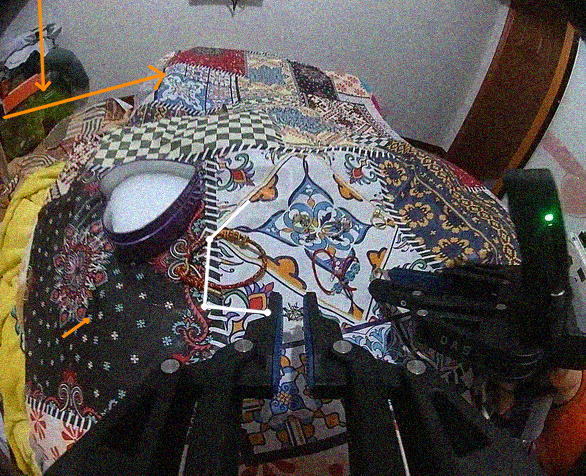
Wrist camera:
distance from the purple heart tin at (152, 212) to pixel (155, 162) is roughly 0.065 m
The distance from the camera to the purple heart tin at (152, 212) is 0.168 m.
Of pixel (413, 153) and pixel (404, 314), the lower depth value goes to pixel (404, 314).
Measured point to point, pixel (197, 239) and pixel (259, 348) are 0.134 m apart.
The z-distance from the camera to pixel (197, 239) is 0.189 m.
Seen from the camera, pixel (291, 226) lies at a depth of 0.225 m.
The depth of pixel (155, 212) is 0.168 m.
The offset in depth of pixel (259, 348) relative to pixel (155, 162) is -0.117 m.
